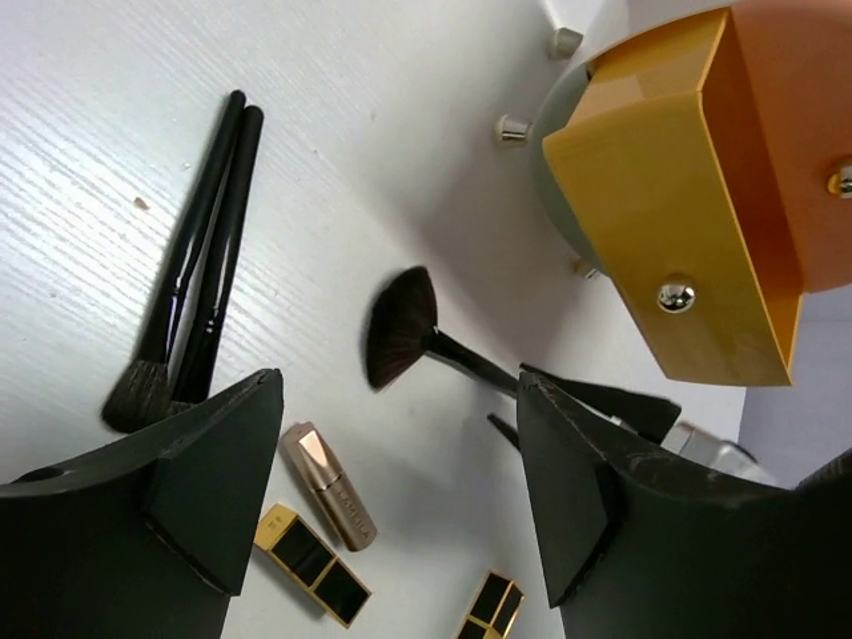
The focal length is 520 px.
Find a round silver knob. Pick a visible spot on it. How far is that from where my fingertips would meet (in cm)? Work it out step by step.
Where the fingertips would meet: at (397, 383), depth ~ 14.9 cm
Round silver knob: at (675, 296), depth ~ 29.8 cm
Ahead = object depth - fingertip depth = 29.8 - 14.9 = 14.9 cm
Right of the fingertips ~ 15.4 cm
Down from the fingertips ~ -3.3 cm
Distance = sqrt(ahead**2 + right**2 + down**2) = sqrt(14.9**2 + 15.4**2 + (-3.3)**2) = 21.7 cm
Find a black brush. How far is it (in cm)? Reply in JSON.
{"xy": [137, 402], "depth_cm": 22.6}
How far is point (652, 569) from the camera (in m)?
0.064
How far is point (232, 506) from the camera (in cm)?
11.1
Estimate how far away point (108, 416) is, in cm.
22.3
